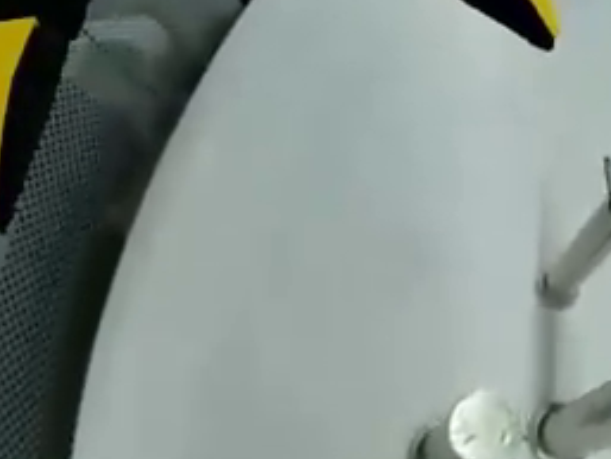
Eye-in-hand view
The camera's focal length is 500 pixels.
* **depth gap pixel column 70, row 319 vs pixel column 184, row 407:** 4 cm
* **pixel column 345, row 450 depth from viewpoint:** 16 cm
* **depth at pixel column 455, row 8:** 29 cm
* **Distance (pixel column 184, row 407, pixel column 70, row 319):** 8 cm
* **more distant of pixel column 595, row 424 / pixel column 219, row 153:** Pixel column 219, row 153
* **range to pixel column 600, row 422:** 11 cm
